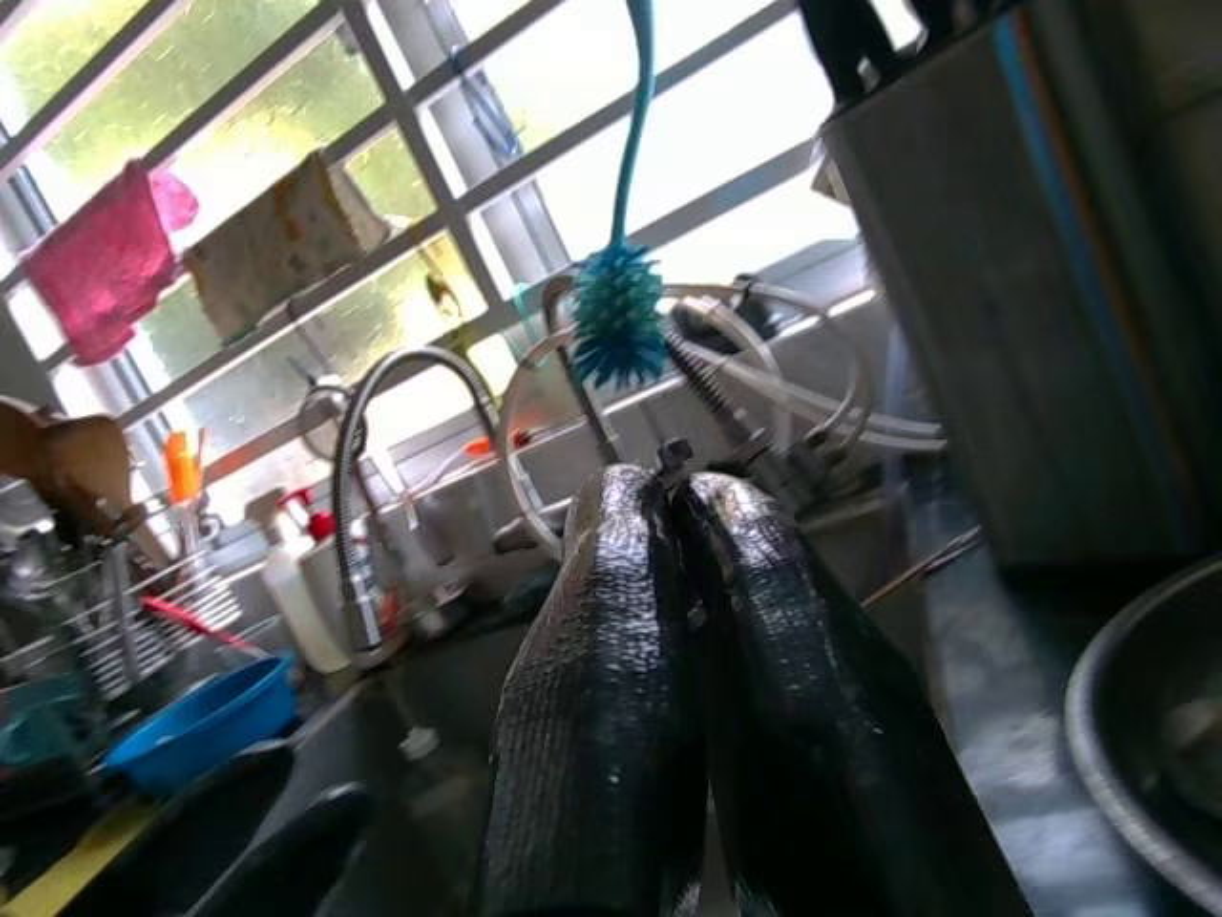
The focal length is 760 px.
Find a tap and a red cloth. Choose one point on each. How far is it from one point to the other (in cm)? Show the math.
Tap: at (358, 597), depth ≈ 56.0 cm
Red cloth: at (100, 272), depth ≈ 83.3 cm
Difference in the image plane ≈ 48.0 cm
Depth difference = 83.3 - 56.0 = 27.3 cm
Total distance = √(difference in the image plane² + depth difference²) = √(48.0² + 27.3²) = 55.2 cm
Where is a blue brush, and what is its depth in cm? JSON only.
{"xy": [621, 348], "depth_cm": 46.2}
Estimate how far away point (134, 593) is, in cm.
78.7
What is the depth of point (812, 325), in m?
0.597
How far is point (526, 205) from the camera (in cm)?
69.6
